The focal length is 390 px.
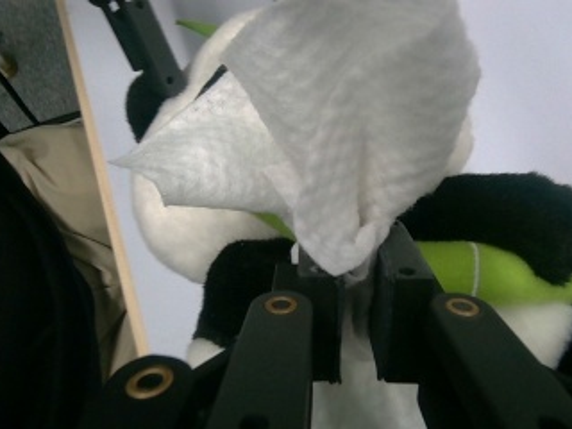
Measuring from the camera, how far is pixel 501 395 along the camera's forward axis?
0.048 m

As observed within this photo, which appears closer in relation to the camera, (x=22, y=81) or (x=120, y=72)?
(x=120, y=72)

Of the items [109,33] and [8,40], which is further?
[8,40]

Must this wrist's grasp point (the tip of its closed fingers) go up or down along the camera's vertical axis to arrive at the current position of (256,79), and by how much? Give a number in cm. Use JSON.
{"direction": "up", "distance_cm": 3.4}

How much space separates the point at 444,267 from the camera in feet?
0.308

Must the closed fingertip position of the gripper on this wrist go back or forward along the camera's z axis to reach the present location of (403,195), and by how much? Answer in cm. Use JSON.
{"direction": "back", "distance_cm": 3.2}

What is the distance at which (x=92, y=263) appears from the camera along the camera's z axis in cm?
34.3

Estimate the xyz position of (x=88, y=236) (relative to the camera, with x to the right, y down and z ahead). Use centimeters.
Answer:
(-17.0, 1.9, 34.5)

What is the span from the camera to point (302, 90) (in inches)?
2.99

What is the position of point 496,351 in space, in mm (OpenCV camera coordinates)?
(31, 20, 56)

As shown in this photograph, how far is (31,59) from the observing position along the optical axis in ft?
3.606

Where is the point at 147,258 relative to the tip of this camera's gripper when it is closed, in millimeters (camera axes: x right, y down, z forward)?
(-92, 18, 109)

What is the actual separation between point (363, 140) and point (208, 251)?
0.063 metres

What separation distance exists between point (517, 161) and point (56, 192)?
1.143 ft

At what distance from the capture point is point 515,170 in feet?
0.723

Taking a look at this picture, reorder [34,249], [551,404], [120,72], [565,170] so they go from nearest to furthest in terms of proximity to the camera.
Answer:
[551,404], [565,170], [120,72], [34,249]

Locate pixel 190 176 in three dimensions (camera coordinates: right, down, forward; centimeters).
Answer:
(-2.2, -0.9, 9.1)

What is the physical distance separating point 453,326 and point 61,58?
129.4 cm

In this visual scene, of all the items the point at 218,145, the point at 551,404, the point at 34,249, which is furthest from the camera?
the point at 34,249

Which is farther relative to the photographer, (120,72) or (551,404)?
(120,72)

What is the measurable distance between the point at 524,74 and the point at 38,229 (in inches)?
14.47

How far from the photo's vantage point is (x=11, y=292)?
0.283 m

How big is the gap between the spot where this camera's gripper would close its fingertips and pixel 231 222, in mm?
32

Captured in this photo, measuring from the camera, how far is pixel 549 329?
90mm

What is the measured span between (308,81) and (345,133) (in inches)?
0.49

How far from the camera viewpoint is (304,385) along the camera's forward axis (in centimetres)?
5.2
